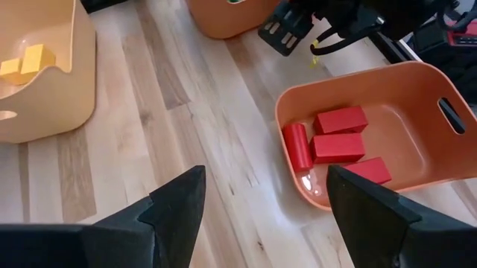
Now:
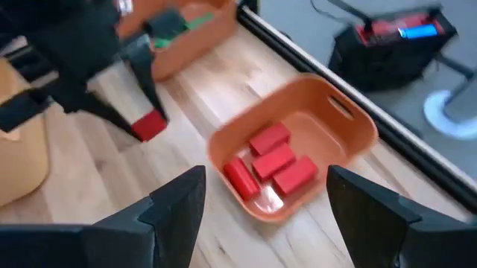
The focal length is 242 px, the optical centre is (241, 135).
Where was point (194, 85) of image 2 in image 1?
[261, 53]
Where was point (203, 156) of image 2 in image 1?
[258, 135]
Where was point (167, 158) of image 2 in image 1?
[217, 127]
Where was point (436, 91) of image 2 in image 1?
out of view
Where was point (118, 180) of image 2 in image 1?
[161, 138]
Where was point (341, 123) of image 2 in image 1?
[438, 137]
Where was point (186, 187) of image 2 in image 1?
on the gripper
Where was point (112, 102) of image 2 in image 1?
[167, 49]
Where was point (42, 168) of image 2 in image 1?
[87, 107]
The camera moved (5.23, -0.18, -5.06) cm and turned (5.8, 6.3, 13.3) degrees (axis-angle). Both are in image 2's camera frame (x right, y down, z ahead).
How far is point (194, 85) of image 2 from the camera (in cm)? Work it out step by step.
Same point in image 1: (261, 53)
Lens distortion: small
Corrected for the turn = (261, 53) rotated by (-5.8, -6.3, -13.3) degrees = (218, 80)
Shift in x = 218 − 194 = 24 px
Pixels from centre = 218 − 241 = -23 px
Depth = (focal length × move right − pixels from centre × move ahead) / shift = (242 × 5.23 − (-23) × (-5.06)) / 24 = (1265.66 − 116.38) / 24 = 1149.28 / 24 = 47.9 cm
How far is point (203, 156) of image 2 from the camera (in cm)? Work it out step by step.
Same point in image 1: (258, 135)
Lens distortion: small
Corrected for the turn = (258, 135) rotated by (-5.8, -6.3, -13.3) degrees = (234, 159)
Shift in x = 234 − 203 = 31 px
Pixels from centre = 234 − 241 = -7 px
Depth = (focal length × move right − pixels from centre × move ahead) / shift = (242 × 5.23 − (-7) × (-5.06)) / 31 = (1265.66 − 35.42) / 31 = 1230.24 / 31 = 39.7 cm
